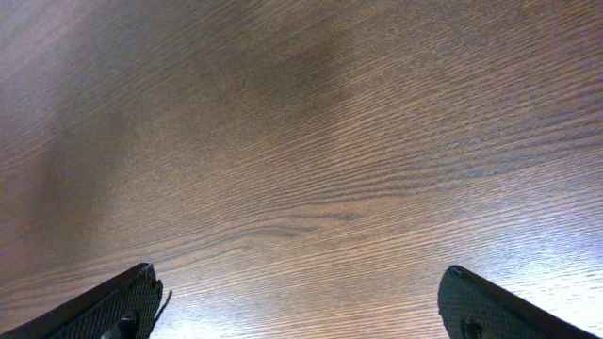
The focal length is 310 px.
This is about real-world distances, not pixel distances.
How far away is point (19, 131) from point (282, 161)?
13.69 inches

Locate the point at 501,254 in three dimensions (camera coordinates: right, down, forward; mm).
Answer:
(133, 57, 199)

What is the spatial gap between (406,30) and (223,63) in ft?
0.487

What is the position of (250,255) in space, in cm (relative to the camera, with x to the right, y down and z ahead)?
(-4.2, 7.6, 26.4)

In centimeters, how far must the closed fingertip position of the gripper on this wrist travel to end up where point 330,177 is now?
14.6

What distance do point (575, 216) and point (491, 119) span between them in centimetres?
7.6

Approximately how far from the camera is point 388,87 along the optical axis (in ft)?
0.711

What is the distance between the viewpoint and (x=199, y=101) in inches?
10.76

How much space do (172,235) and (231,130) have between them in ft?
0.392

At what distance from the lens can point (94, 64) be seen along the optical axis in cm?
31.6

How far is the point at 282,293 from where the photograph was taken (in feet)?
0.840

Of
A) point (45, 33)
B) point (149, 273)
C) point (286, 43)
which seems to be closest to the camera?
point (149, 273)

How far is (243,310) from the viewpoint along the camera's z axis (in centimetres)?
27.0

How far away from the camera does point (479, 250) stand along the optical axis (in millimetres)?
203

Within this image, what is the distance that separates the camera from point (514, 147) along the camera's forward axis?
0.631 feet

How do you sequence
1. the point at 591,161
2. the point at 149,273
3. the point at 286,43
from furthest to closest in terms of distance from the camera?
the point at 286,43, the point at 591,161, the point at 149,273

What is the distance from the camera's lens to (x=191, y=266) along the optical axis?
0.942ft

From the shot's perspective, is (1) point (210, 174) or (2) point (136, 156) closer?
(1) point (210, 174)

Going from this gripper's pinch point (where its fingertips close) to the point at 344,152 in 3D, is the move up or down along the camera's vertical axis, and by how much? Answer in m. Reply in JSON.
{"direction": "up", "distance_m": 0.047}

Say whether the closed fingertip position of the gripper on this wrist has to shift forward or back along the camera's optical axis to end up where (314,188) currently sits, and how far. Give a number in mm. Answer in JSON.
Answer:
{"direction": "forward", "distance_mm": 146}

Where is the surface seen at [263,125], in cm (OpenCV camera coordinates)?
(-2.9, -3.5, 25.3)

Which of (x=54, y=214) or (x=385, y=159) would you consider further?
(x=54, y=214)

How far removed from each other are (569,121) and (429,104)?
0.080m

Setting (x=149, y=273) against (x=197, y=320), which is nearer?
(x=149, y=273)

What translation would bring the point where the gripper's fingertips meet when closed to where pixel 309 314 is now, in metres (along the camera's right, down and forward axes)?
(0.009, 0.084, 0.154)

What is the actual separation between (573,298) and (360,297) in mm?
132

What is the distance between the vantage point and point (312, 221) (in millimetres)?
243
